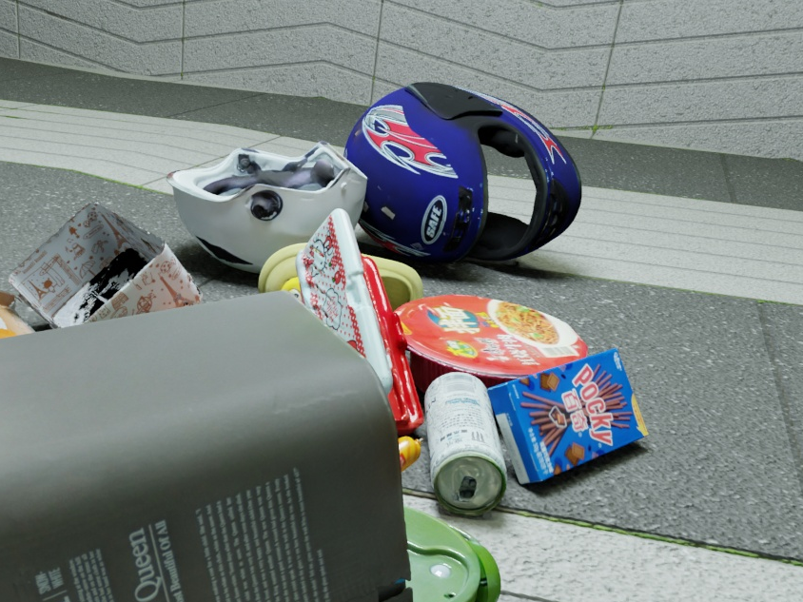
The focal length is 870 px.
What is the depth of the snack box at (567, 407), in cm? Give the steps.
Edges: (503, 439), (633, 392)
Real size ≈ 12.0 cm
Size in pixels = √((633 - 503)² + (439 - 392)²) = 138 px
Depth = focal length · real size / size in pixels = 870 · 12.0 / 138 = 75.7 cm
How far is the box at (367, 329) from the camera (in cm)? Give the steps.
Edges: (312, 236), (419, 426)
Real size ≈ 19.7 cm
Size in pixels = √((419 - 312)² + (426 - 236)²) = 218 px
Depth = focal length · real size / size in pixels = 870 · 19.7 / 218 = 78.6 cm
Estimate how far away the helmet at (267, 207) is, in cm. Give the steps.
Edges: (190, 234), (362, 172)
Real size ≈ 24.3 cm
Size in pixels = √((362 - 190)² + (234 - 172)²) = 183 px
Depth = focal length · real size / size in pixels = 870 · 24.3 / 183 = 115.5 cm
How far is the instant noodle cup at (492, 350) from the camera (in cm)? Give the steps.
Edges: (409, 365), (587, 346)
Real size ≈ 17.9 cm
Size in pixels = √((587 - 409)² + (365 - 346)²) = 179 px
Depth = focal length · real size / size in pixels = 870 · 17.9 / 179 = 87.0 cm
